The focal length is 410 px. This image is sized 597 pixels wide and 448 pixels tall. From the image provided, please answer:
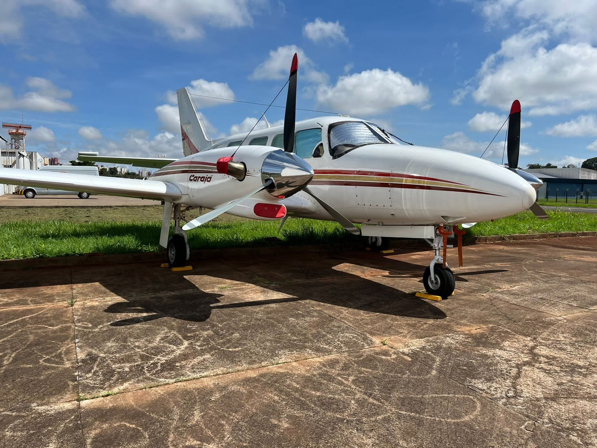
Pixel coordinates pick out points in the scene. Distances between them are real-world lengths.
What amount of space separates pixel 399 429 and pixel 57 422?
2.27 m

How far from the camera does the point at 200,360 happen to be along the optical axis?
3.73 metres

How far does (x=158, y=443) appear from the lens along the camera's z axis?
2.50 m

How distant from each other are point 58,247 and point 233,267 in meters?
3.77

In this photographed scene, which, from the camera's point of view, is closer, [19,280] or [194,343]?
[194,343]

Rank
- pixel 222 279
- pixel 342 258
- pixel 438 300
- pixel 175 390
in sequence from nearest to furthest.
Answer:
pixel 175 390, pixel 438 300, pixel 222 279, pixel 342 258

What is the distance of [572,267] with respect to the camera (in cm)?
870

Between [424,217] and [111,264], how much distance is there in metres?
6.45

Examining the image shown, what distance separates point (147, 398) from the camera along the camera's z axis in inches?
120

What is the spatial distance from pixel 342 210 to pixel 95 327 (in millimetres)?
4035

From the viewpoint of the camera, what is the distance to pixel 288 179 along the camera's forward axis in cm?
540

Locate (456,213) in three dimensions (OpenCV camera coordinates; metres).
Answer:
(2.10, -0.14, 5.39)

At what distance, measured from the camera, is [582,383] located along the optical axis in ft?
11.1

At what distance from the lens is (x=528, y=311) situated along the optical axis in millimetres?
5426

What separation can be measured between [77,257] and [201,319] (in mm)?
4865

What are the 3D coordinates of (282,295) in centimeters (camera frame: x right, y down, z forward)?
(-24, 108, 608)

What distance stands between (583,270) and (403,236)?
4837mm

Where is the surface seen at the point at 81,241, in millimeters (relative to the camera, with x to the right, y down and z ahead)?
(-5007, 408, 9352)

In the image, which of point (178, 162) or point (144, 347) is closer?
point (144, 347)

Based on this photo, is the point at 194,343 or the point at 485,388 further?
the point at 194,343

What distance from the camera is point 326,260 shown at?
9305mm

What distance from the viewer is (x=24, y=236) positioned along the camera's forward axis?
32.9 ft

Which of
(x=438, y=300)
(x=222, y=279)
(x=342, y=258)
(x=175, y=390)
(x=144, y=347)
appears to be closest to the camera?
(x=175, y=390)
